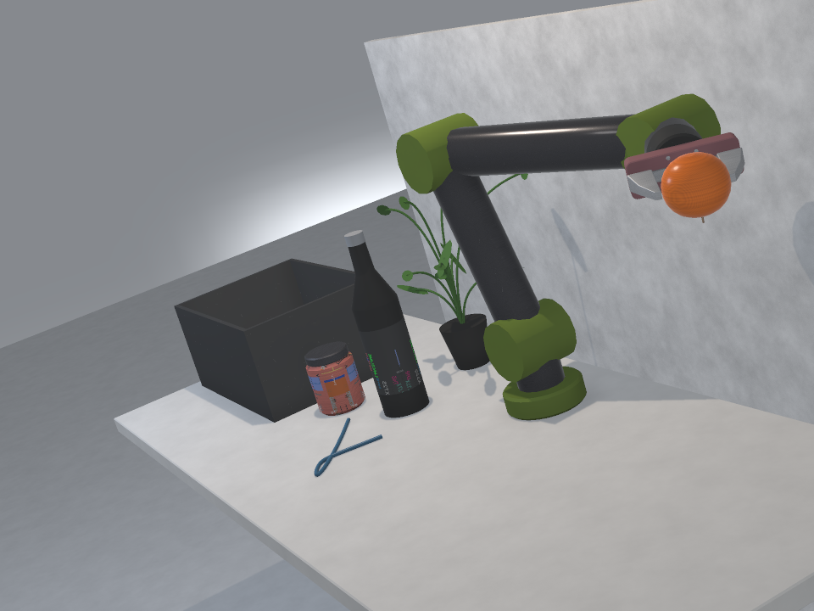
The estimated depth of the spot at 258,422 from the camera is 226 cm.
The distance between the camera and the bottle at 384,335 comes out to 204 cm.
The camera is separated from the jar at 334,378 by 215 cm.
